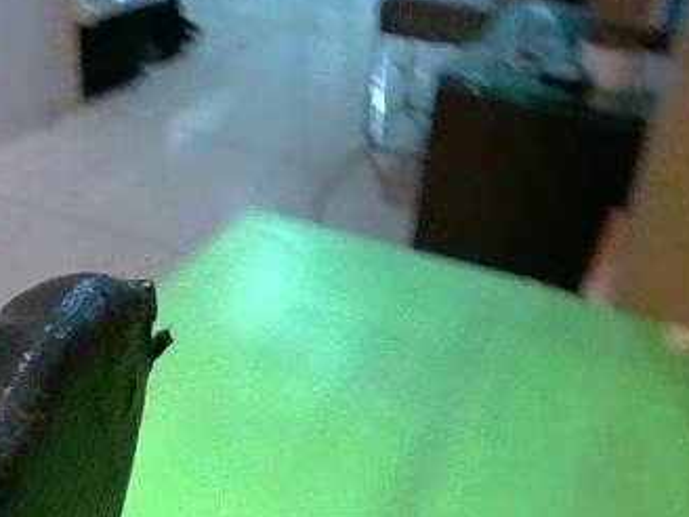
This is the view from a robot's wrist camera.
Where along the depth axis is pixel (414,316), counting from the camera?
21.7 in
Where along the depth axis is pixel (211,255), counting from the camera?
22.9 in
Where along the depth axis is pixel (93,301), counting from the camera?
3.5 in
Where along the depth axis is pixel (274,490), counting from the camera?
16.3 in
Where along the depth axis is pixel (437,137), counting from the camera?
38.2 in
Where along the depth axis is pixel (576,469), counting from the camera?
17.8 in
